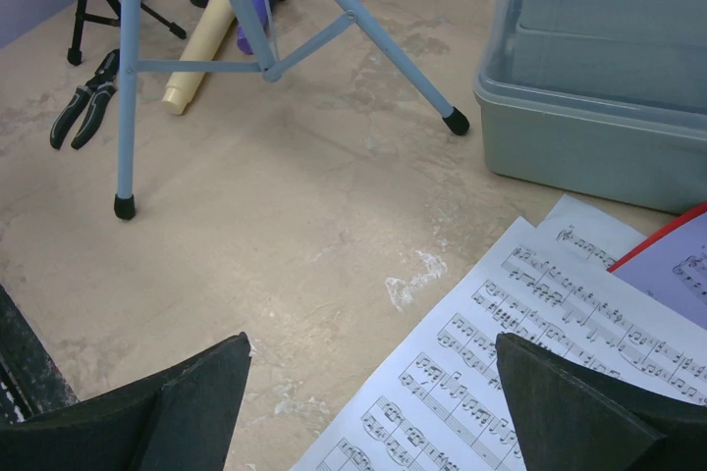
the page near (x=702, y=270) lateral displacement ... Right: 25.7 centimeters.
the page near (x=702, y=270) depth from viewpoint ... 32.8 centimeters.
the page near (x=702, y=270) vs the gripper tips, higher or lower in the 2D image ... Higher.
